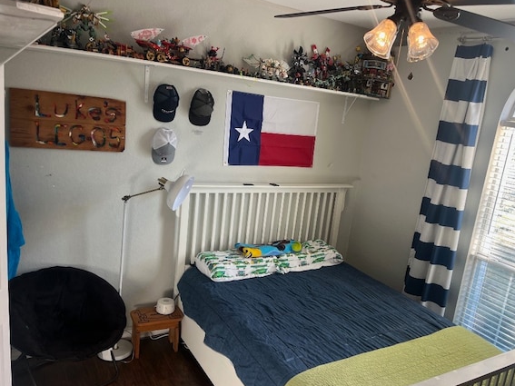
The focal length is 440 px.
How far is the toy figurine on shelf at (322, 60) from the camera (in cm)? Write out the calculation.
Opposite edges: (316, 45), (317, 78)
Actual size ~ 25.3 cm
Size in pixels = sqrt((317 - 316)**2 + (78 - 45)**2) = 33 px
Depth = focal length * actual size / size in pixels = 440 * 25.3 / 33 = 337.3 cm
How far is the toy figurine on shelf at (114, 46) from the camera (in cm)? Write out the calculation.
Opposite edges: (84, 47), (144, 56)
Actual size ~ 36.1 cm
Size in pixels = sqrt((144 - 84)**2 + (56 - 47)**2) = 61 px
Depth = focal length * actual size / size in pixels = 440 * 36.1 / 61 = 260.4 cm
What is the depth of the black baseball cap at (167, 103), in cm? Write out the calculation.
Opposite edges: (166, 83), (166, 122)
Actual size ~ 25.2 cm
Size in pixels = 122 - 83 = 39 px
Depth = focal length * actual size / size in pixels = 440 * 25.2 / 39 = 284.3 cm
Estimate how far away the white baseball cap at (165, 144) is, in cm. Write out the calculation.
Opposite edges: (164, 127), (164, 165)
Actual size ~ 24.9 cm
Size in pixels = 165 - 127 = 38 px
Depth = focal length * actual size / size in pixels = 440 * 24.9 / 38 = 288.3 cm
